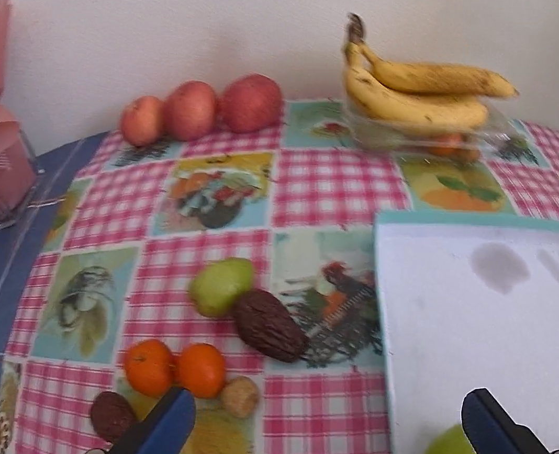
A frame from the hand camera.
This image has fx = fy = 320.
The scene depth at the white tray at (x=530, y=303) is 19.7 centimetres.
From the lens, the point at (x=462, y=319) is about 19.9 centimetres away.
Of the point at (x=402, y=409) and the point at (x=182, y=105), the camera is farther from the point at (x=182, y=105).
As the crow flies, the point at (x=310, y=394) to the white tray at (x=530, y=303) is 19.2 centimetres.
The point at (x=526, y=208) sits 26.2 centimetres from the camera.
The point at (x=464, y=265) appears at a camera distance of 22.7 centimetres.
From the camera's viewpoint, the farther of the point at (x=502, y=135) and the point at (x=310, y=394) is the point at (x=502, y=135).
The actual distance between the point at (x=464, y=265) and the point at (x=526, y=208) is close to 12.4 centimetres.
